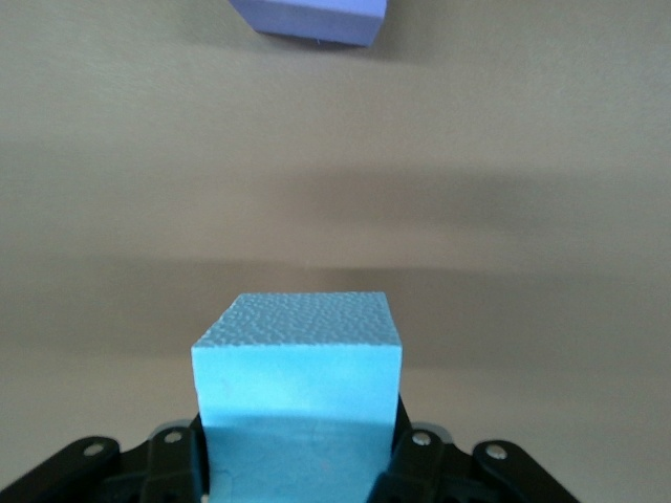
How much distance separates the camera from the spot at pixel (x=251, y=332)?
0.118 m
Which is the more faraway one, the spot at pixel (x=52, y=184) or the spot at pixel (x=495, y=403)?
the spot at pixel (x=495, y=403)
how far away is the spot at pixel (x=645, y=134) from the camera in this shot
0.225 m
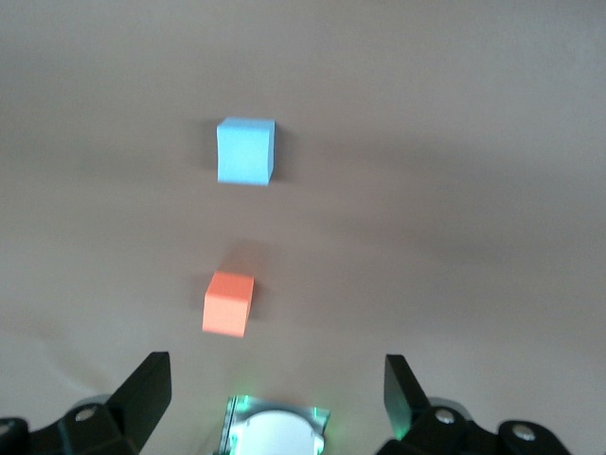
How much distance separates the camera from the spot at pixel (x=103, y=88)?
0.439 m
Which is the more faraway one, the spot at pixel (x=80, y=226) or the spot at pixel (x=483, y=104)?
the spot at pixel (x=80, y=226)
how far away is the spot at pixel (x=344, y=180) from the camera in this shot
0.487 m
